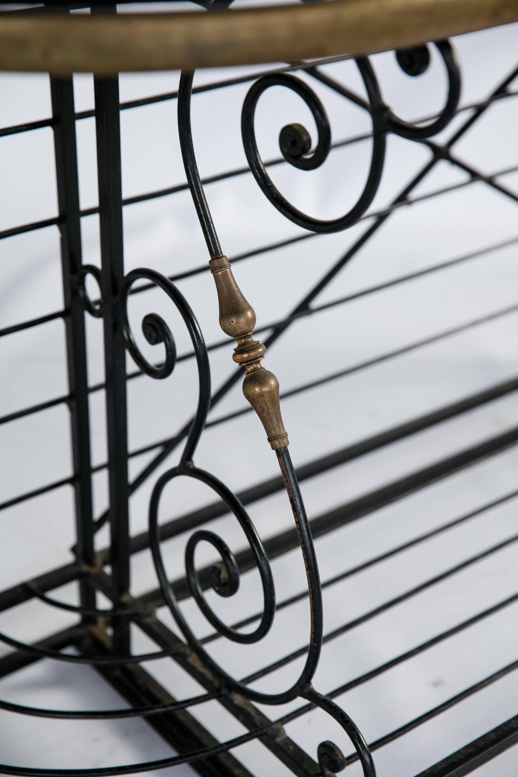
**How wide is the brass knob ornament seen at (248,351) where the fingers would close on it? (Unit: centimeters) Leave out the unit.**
1.7

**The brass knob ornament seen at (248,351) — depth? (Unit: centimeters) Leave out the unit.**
75.1

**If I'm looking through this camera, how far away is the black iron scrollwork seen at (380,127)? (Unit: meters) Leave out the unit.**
0.753

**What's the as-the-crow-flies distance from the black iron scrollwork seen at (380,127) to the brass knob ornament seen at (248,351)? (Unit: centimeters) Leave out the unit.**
13.3

